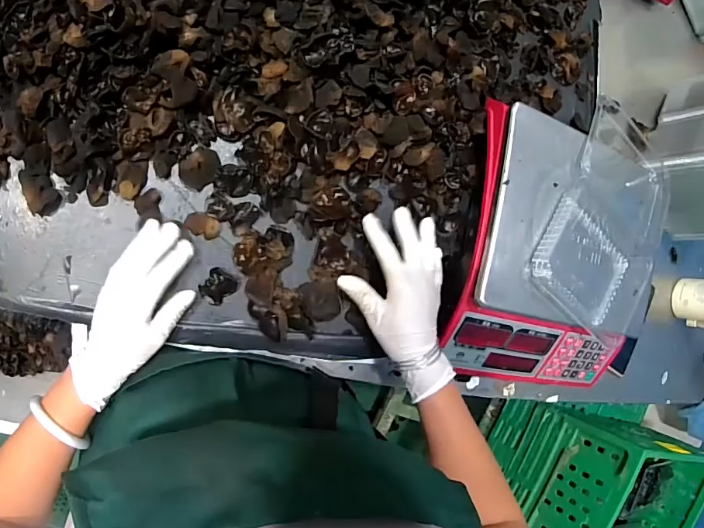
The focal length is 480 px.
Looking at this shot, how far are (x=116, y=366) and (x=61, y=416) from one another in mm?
74

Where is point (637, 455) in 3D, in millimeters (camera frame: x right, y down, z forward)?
(427, 287, 574)

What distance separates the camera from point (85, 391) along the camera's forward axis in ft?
1.25

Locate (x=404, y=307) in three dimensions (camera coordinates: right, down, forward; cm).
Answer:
(5.3, 4.4, 47.3)

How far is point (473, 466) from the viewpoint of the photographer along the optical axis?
0.43m

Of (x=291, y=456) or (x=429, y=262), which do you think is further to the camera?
(x=429, y=262)

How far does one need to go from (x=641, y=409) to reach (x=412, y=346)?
2.848ft

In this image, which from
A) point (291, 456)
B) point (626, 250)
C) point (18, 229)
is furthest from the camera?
point (626, 250)

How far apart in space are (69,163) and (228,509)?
37.1 centimetres

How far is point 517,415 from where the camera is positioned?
2.843 ft

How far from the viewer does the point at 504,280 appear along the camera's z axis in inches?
18.83

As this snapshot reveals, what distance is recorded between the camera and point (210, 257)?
0.48m

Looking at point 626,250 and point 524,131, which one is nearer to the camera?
point 524,131

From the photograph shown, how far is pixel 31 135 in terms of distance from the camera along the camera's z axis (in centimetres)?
38.6

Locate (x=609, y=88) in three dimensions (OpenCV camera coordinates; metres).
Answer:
(0.427, -0.270, 0.657)

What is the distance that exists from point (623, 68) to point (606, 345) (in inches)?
18.27

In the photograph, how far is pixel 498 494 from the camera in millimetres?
414

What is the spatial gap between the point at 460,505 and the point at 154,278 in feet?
1.08

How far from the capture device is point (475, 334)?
526 millimetres

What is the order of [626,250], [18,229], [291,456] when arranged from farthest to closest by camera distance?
[626,250] → [18,229] → [291,456]

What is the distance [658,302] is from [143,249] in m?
0.83

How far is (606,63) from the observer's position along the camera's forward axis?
661 millimetres

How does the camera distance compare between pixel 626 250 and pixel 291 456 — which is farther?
pixel 626 250
